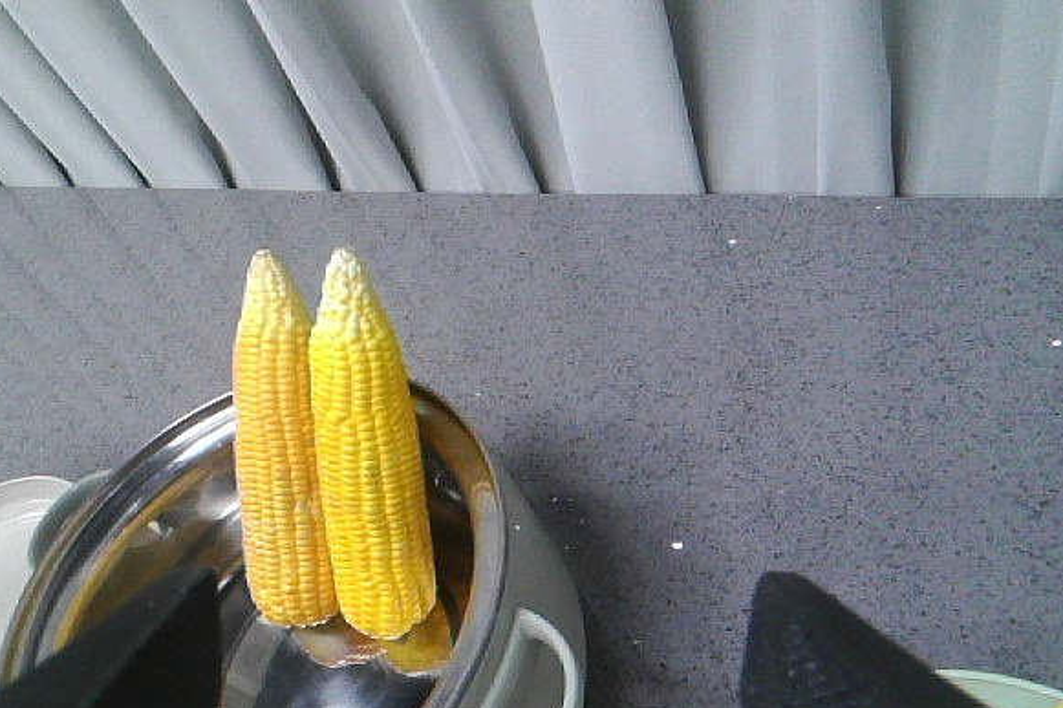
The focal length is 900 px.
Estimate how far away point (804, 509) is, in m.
0.466
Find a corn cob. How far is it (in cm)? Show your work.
Location: (363, 403)
Endpoints: (344, 248), (391, 637)
Size in the image = √((391 − 344)² + (637 − 248)²) = 392 px
True size ≈ 17.6 cm
Distance = focal length × true size ÷ size in the image = 900 × 17.6 ÷ 392 = 40.4 cm
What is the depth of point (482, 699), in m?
0.320
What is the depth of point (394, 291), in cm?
69.2
